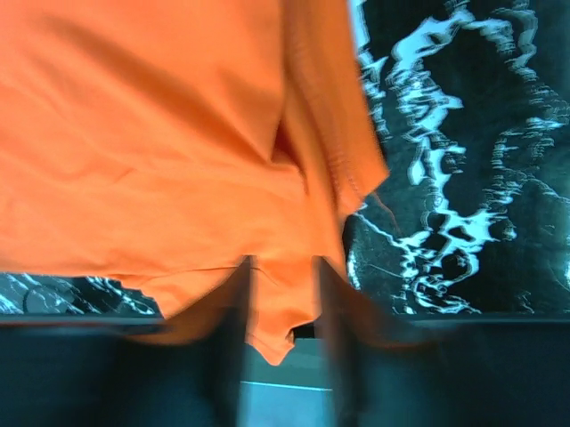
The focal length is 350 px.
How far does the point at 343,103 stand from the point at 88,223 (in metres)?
0.237

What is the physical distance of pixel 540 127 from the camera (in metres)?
0.160

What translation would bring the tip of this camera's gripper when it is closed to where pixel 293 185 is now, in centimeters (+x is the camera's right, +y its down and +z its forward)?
(0.4, -3.6, 3.8)

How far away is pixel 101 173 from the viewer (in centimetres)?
24.6

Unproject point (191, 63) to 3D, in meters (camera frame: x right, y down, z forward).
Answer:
(-0.047, -0.075, 0.169)

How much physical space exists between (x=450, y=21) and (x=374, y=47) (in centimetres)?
3.1

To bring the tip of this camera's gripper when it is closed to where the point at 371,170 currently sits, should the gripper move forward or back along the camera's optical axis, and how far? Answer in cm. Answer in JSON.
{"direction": "forward", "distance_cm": 3.8}

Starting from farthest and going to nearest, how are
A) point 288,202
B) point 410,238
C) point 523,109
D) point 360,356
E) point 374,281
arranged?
point 374,281 → point 410,238 → point 288,202 → point 523,109 → point 360,356

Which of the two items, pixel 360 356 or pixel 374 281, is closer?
pixel 360 356

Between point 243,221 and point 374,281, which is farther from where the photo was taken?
point 374,281

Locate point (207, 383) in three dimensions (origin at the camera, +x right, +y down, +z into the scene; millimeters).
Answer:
(-21, 43, 89)

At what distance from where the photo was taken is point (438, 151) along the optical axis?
180mm

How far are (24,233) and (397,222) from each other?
346 millimetres

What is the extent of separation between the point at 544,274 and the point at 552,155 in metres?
0.094

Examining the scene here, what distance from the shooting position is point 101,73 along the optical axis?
183 millimetres

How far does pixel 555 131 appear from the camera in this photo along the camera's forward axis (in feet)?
0.522

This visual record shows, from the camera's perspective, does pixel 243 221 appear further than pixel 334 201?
Yes

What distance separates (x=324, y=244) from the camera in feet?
0.696

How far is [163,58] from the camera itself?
0.560 feet

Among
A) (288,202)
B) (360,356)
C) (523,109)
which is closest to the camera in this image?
(360,356)

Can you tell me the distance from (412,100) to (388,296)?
0.164 meters

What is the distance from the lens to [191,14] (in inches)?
6.01

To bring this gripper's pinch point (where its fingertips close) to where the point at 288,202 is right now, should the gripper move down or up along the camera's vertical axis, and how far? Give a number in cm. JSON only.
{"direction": "up", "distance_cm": 2.8}

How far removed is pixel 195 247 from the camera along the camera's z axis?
0.281m

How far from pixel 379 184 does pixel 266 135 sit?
0.075 meters

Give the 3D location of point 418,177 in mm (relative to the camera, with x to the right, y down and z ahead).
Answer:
(72, -22, 194)

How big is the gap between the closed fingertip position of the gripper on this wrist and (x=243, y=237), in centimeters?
11.3
